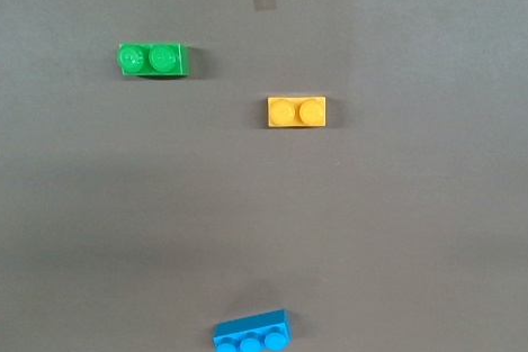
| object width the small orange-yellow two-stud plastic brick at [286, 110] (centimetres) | 3.1 |
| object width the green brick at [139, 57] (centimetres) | 3.2 |
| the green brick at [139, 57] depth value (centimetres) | 43.9 |
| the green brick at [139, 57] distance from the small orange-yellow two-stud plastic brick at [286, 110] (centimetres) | 15.8 |
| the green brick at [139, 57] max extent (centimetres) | 6.8 |
